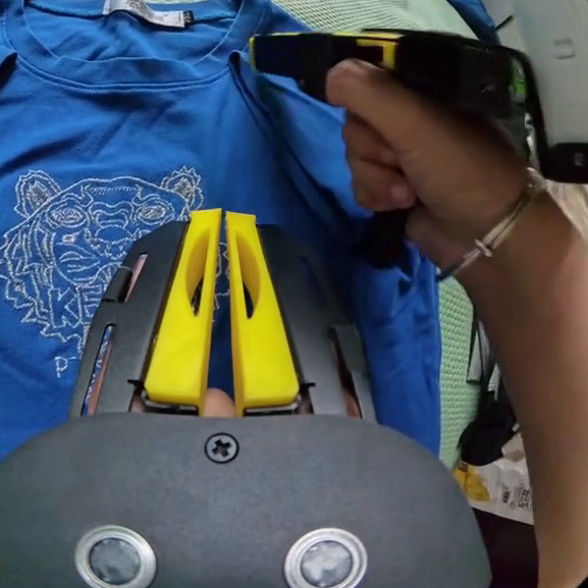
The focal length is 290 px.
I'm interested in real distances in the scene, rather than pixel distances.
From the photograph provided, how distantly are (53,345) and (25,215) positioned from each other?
0.083 metres

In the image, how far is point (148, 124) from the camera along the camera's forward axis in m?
0.158

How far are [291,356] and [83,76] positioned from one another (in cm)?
22.9

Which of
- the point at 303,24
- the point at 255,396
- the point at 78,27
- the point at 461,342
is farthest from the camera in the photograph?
the point at 461,342

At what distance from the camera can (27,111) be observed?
0.350ft

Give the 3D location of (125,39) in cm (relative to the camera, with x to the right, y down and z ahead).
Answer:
(-12.3, -19.6, 13.4)

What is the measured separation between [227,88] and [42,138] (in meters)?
0.154

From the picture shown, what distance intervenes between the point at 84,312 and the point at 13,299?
1.79 inches

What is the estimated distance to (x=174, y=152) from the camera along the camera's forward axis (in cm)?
16.9

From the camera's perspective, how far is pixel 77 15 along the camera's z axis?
0.364ft

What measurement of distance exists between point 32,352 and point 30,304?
2.9 cm

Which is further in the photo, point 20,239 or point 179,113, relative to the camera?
point 179,113

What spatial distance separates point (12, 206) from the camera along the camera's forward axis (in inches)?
4.33

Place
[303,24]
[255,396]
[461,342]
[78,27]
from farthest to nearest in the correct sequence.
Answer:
[461,342] → [303,24] → [78,27] → [255,396]

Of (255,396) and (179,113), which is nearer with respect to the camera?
(255,396)

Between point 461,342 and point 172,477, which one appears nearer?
point 172,477

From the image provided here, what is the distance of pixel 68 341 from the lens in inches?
5.32

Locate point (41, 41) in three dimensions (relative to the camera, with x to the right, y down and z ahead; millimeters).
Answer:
(-186, -187, 97)

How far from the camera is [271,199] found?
0.679ft

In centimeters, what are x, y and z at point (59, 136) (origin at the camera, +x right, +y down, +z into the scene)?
(-15.2, -9.9, 12.3)

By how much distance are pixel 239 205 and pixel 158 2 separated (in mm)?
223

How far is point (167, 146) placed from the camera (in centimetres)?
16.6

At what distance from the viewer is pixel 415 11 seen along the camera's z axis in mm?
435
